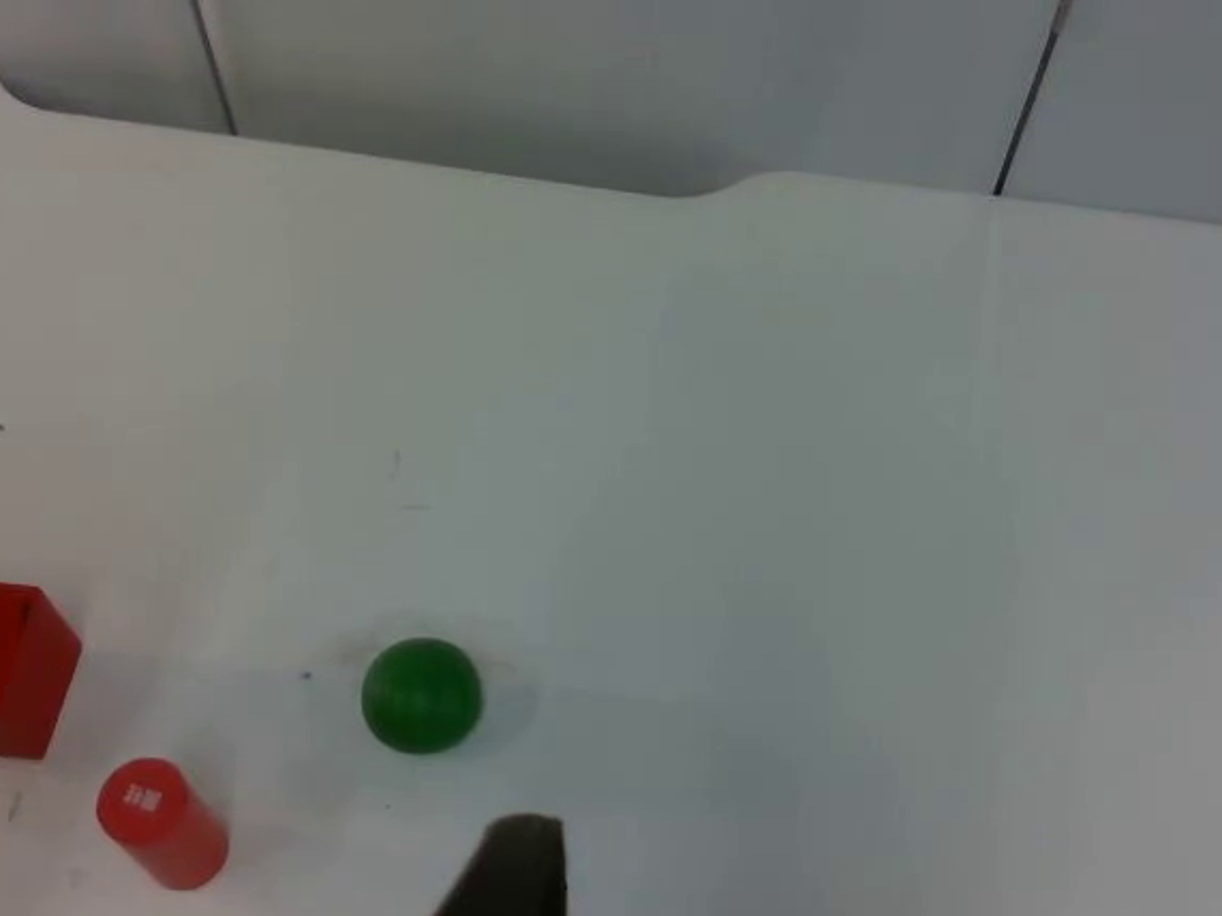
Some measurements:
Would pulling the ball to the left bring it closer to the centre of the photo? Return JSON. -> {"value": "no"}
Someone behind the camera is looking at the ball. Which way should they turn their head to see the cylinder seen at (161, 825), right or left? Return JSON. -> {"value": "left"}
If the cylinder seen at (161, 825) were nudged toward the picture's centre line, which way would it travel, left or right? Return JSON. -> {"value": "right"}
